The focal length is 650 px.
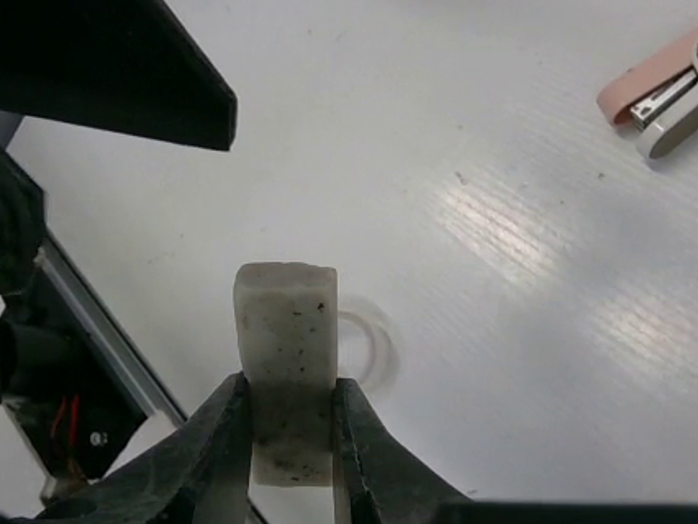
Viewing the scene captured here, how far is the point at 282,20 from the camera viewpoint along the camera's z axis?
1.585 feet

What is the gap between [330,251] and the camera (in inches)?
16.36

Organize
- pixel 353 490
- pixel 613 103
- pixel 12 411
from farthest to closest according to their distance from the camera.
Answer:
pixel 12 411 → pixel 613 103 → pixel 353 490

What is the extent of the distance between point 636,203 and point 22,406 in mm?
487

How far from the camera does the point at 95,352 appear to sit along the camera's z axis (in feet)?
1.621

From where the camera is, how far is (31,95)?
0.144 metres

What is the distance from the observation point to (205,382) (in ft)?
1.451

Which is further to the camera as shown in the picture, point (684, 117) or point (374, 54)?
point (374, 54)

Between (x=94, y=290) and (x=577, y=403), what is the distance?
15.16 inches

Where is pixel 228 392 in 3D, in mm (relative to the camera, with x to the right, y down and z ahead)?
(-25, 27, 129)

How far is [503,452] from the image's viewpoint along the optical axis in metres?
0.333

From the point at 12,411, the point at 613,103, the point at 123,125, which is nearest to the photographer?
the point at 123,125

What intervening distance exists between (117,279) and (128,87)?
40.0cm

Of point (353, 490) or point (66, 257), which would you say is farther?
point (66, 257)

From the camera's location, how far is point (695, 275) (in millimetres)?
310

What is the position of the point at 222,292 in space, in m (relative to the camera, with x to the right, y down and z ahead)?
(-0.090, 0.022, 0.453)

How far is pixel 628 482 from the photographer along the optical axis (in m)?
0.302

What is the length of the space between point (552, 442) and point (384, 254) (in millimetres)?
145

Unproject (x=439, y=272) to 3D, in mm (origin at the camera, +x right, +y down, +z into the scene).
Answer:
(52, 7, 375)

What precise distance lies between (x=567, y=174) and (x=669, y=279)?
7.6 centimetres

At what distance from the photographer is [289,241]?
0.434m

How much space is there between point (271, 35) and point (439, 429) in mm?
311

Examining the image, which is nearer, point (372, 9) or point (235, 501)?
point (235, 501)
